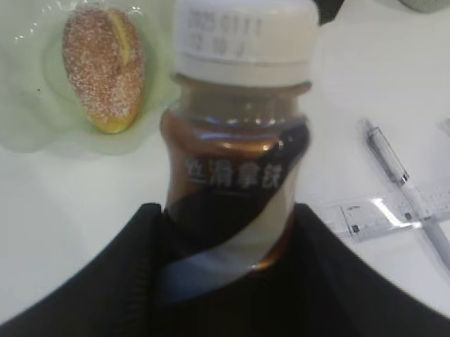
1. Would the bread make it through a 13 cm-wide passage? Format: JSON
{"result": true}
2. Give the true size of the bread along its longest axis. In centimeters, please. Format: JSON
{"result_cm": 10.3}
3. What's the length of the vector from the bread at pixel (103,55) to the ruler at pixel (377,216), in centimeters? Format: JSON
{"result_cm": 25.6}
